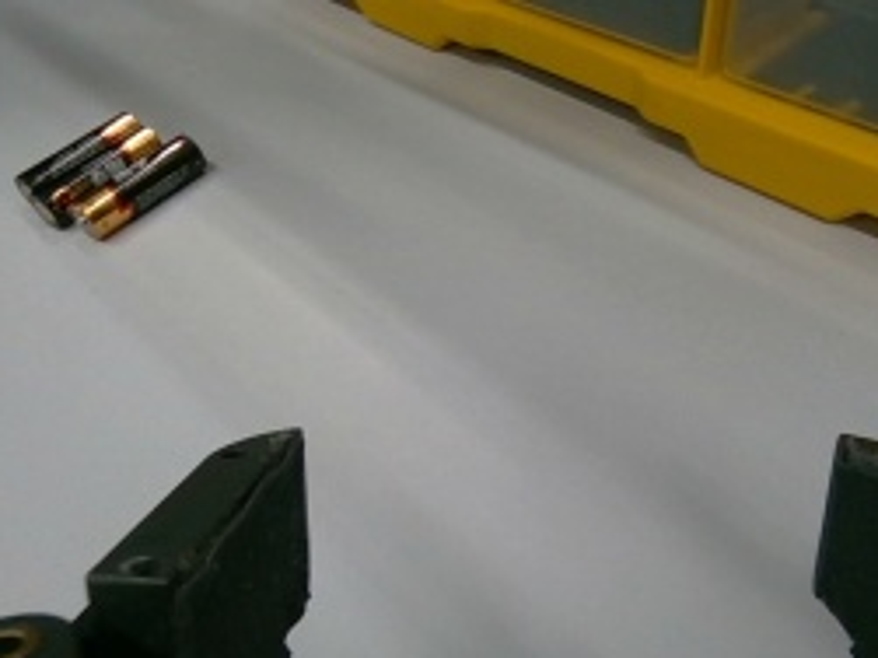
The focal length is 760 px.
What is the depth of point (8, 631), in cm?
6.3
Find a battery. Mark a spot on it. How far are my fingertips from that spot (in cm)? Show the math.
Where the fingertips would meet: at (549, 464), depth ≈ 11.2 cm
Battery: at (127, 201), depth ≈ 26.3 cm
Forward = object depth - fingertip depth = 26.3 - 11.2 = 15.1 cm
Right of the fingertips ≈ -13.4 cm
Down from the fingertips ≈ -8.2 cm
Total distance = √(forward² + right² + down²) = √(15.1² + (-13.4)² + (-8.2)²) = 21.8 cm
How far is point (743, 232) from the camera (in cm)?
23.3
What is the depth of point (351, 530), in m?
0.178
